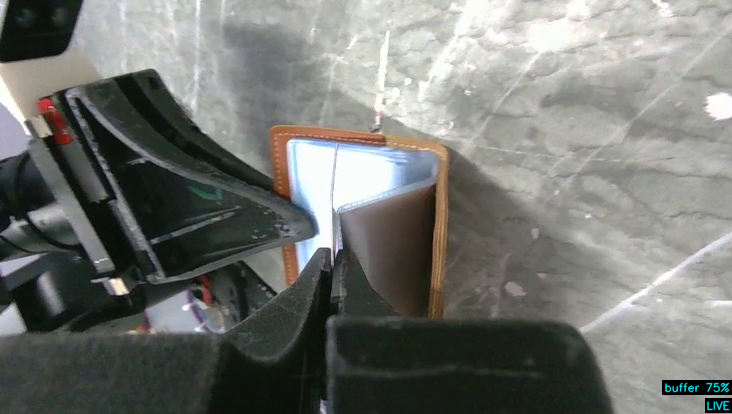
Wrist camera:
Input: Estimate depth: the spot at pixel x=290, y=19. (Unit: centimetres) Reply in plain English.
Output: About 22.3 centimetres from the camera.
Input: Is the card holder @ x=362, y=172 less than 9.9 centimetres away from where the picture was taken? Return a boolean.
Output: False
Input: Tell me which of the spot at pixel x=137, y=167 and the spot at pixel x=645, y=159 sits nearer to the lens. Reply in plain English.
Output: The spot at pixel x=645, y=159 sits closer.
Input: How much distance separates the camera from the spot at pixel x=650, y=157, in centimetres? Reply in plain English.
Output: It's about 12.9 centimetres away.
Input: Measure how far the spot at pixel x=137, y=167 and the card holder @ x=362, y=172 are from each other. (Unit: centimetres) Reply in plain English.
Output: Looks like 11.2 centimetres.
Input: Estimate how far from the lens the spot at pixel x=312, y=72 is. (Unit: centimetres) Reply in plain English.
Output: Close to 22.5 centimetres.
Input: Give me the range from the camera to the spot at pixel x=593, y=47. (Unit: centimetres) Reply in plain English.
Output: 13.0 centimetres or so.
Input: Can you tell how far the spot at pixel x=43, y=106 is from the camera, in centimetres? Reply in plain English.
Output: It's roughly 18.2 centimetres from the lens.
